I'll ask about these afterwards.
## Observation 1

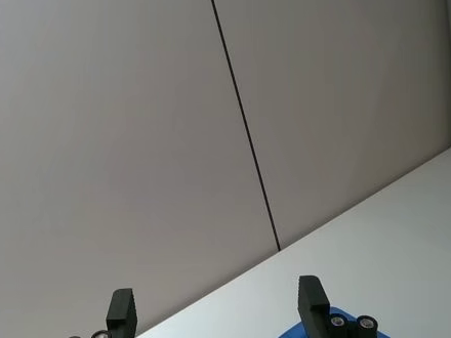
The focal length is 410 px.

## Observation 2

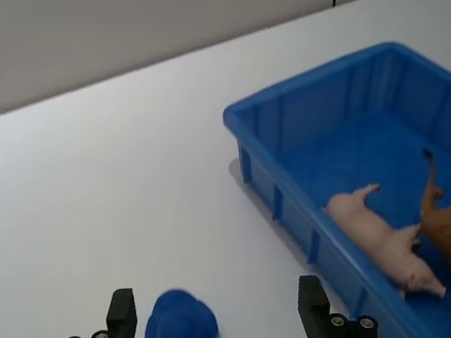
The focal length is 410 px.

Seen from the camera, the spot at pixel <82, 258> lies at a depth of 32.2 centimetres.
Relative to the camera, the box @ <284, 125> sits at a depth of 35.6 centimetres.
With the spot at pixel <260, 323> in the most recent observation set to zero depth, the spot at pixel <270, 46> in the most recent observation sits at 23.6 centimetres.
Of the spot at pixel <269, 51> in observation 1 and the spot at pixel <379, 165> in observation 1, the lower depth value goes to the spot at pixel <269, 51> in observation 1.
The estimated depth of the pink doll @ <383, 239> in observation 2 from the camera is 27.6 centimetres.
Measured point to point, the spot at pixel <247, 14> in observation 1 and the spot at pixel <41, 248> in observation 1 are 38.9 centimetres apart.
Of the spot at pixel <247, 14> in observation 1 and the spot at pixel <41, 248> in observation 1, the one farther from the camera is the spot at pixel <247, 14> in observation 1.
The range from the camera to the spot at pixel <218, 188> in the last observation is 36.3 centimetres.
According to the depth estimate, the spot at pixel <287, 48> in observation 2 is 51.0 centimetres from the camera.
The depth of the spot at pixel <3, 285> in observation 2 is 31.0 centimetres.
